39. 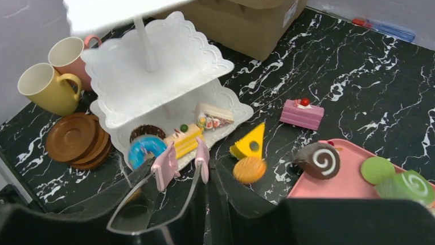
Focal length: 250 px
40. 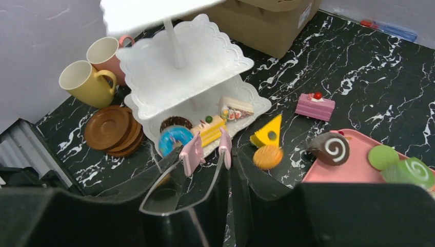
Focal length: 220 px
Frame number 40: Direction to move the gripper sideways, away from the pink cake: left.
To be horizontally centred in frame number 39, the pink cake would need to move left.
